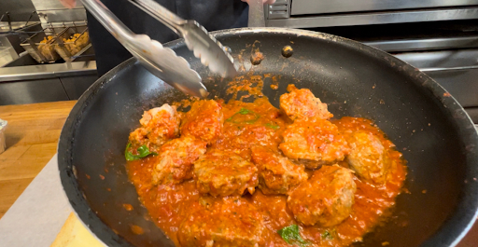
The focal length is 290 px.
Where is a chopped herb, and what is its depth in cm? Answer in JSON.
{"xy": [140, 154], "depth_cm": 24.2}
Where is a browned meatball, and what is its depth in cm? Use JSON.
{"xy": [324, 197], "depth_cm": 20.2}
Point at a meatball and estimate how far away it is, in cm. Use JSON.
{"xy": [314, 143], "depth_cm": 23.7}
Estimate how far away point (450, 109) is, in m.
0.200
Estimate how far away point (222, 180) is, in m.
0.205
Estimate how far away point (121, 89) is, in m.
0.251
